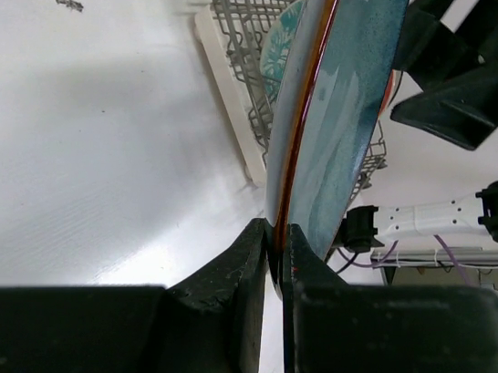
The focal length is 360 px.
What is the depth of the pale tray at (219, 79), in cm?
54.7
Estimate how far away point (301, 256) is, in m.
0.101
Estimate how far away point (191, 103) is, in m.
0.515
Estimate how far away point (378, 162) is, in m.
0.822
